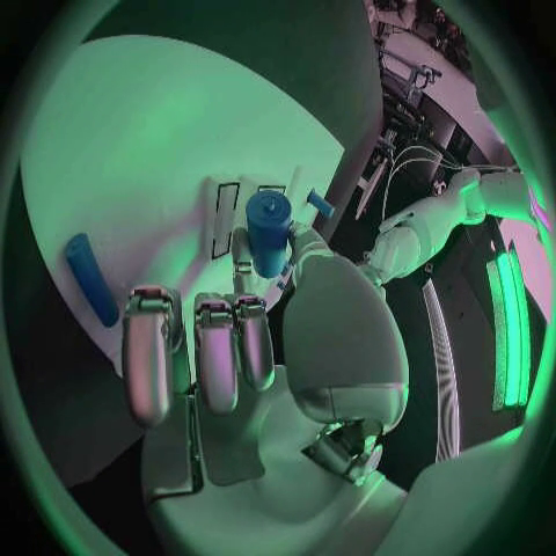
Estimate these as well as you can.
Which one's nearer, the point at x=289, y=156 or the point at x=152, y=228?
point at x=152, y=228

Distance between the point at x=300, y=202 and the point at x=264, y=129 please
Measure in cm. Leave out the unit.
12.4

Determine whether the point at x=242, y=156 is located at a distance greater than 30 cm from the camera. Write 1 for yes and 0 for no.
0

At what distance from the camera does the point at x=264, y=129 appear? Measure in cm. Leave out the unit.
10.7

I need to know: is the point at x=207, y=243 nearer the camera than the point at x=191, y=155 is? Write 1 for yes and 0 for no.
0

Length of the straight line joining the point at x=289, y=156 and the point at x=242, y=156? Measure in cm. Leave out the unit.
6.4

